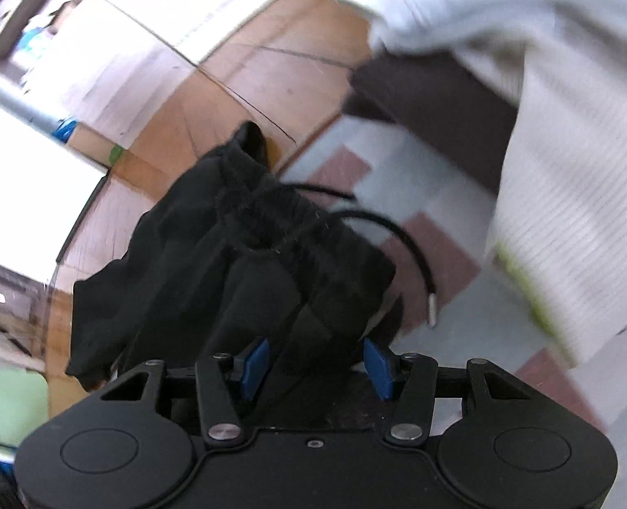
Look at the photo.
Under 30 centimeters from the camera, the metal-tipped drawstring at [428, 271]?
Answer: yep
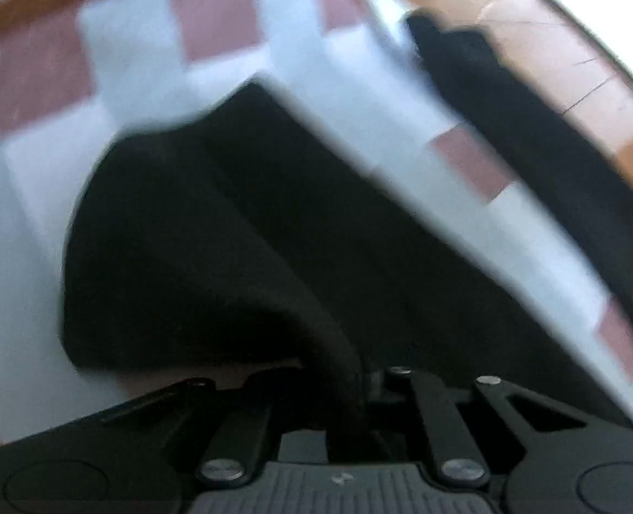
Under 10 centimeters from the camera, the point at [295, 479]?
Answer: yep
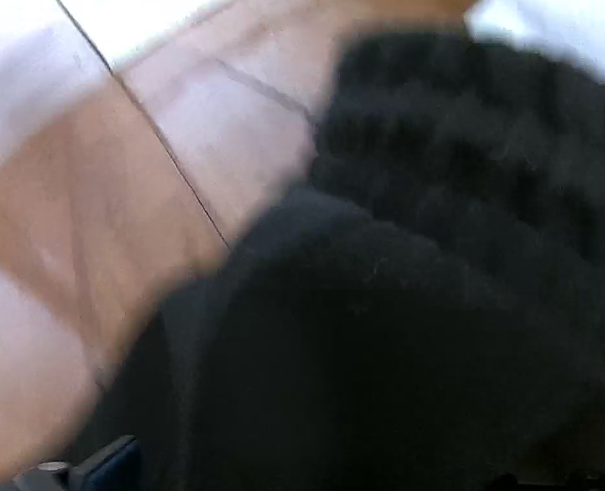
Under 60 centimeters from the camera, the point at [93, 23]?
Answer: nope
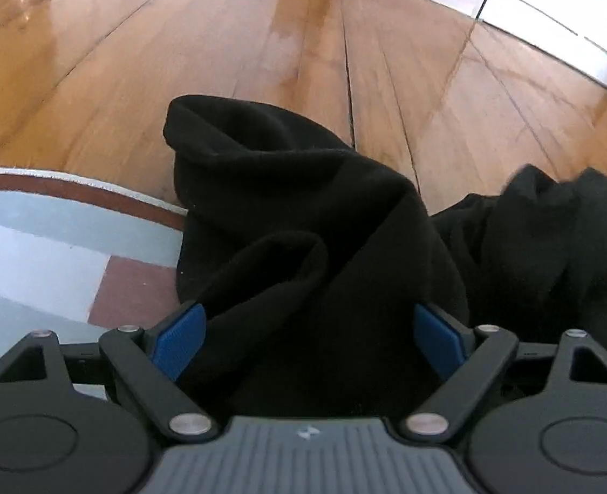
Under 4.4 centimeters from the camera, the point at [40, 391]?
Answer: nope
